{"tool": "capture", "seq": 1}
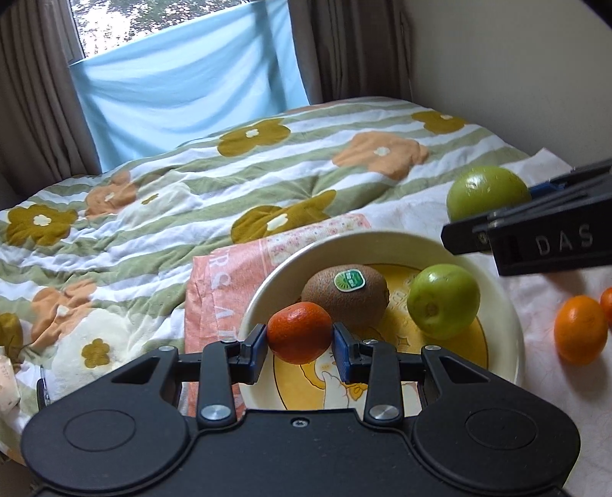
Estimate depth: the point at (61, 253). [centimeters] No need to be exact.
65cm
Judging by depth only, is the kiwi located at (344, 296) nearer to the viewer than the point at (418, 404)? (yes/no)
no
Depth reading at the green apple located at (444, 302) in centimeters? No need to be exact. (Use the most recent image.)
16cm
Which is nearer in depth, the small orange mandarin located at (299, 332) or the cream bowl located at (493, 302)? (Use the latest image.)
the small orange mandarin
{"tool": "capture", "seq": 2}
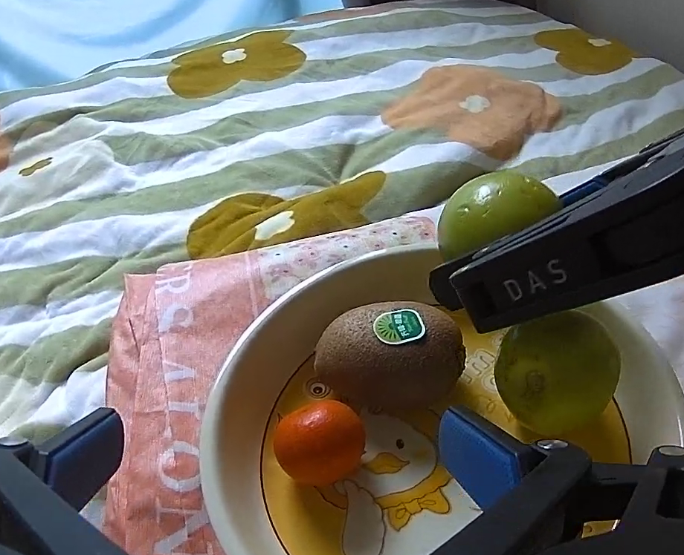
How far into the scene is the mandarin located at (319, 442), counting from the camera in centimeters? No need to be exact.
20cm
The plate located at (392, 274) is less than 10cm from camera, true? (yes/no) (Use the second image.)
no
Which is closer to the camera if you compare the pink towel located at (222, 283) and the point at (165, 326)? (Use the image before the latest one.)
the pink towel located at (222, 283)
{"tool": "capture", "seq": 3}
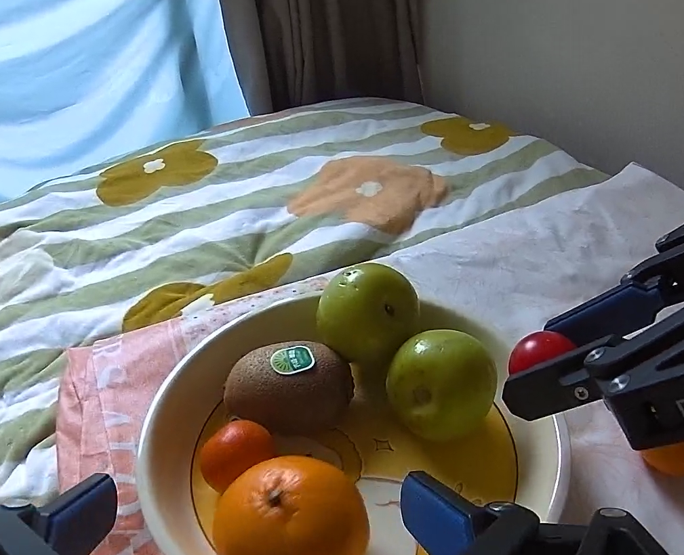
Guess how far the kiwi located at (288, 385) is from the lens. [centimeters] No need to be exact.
23cm
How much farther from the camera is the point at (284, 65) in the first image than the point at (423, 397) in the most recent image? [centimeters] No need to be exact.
96cm
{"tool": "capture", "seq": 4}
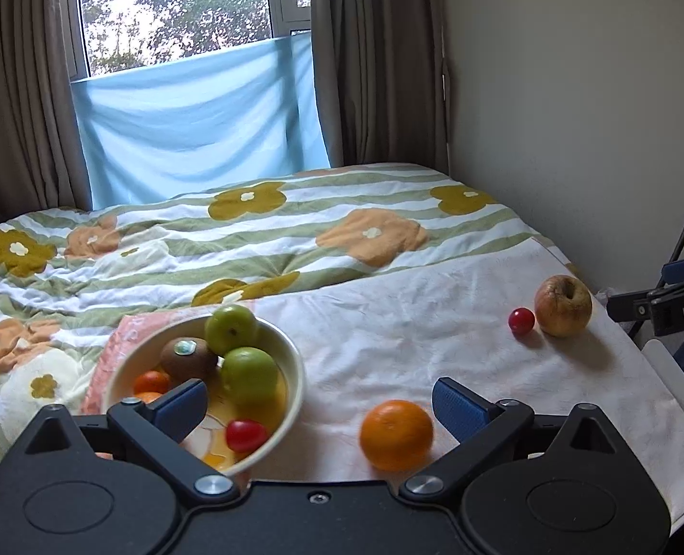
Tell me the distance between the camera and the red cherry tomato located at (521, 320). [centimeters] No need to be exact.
36cm
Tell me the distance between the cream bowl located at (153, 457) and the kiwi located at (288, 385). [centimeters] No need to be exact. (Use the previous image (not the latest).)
7cm
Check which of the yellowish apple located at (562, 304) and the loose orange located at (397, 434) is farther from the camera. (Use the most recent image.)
the yellowish apple
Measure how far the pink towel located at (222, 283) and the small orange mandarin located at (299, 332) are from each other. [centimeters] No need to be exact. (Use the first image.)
15cm
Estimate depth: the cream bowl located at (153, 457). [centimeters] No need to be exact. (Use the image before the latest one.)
20cm
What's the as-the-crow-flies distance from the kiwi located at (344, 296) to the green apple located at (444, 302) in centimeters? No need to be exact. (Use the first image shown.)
7cm
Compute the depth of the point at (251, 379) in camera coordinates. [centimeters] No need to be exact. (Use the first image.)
10cm
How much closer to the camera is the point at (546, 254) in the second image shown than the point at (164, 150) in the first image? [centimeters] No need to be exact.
112cm
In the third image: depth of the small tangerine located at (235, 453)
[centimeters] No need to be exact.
20cm
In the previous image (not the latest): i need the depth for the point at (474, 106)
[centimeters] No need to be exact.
139cm
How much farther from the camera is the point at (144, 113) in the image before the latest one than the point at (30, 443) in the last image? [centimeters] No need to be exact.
133cm
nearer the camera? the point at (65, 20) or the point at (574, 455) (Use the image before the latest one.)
the point at (574, 455)
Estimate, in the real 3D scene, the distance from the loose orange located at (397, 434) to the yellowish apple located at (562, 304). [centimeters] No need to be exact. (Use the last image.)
23cm
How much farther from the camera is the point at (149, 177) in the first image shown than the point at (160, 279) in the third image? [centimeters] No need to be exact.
14cm
